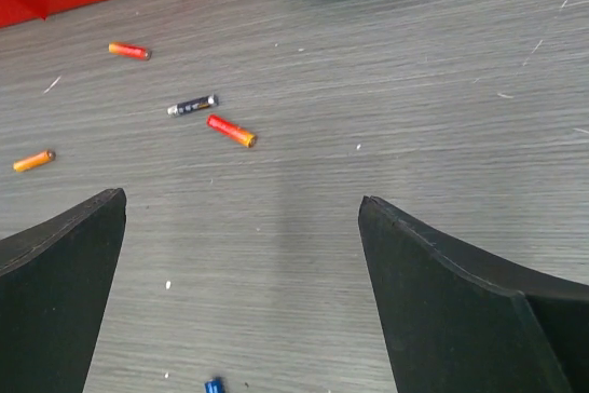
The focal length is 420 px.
How far ahead of your fingertips is the slim orange battery at (243, 136), counting only the way the gripper faces? (in inches)
5.1 inches
Tell me if the tool tip is pointed at the slim orange battery at (243, 136) with no more than 1.7 inches of miss. Reply YES or NO.
NO
What about the blue battery at (215, 387), within 10 inches of the jaw tips? Reply YES or NO.
YES
